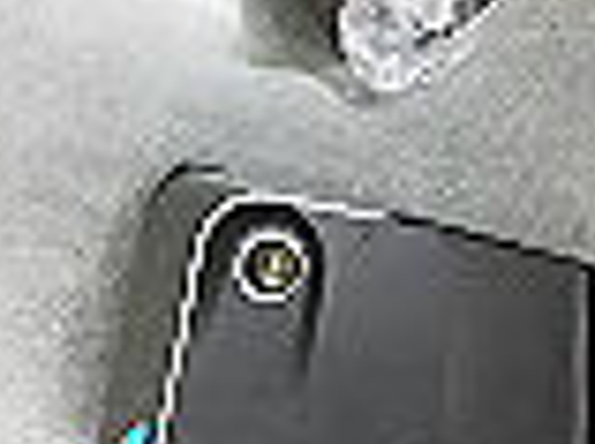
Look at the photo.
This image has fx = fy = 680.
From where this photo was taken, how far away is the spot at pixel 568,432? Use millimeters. 649 mm.
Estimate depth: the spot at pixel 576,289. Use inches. 27.2 in.
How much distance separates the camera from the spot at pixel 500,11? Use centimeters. 94.5 cm.
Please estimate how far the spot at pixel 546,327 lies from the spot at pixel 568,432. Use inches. 4.1 in.
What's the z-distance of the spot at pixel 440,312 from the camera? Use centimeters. 57.7 cm.
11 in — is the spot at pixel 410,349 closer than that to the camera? Nope.
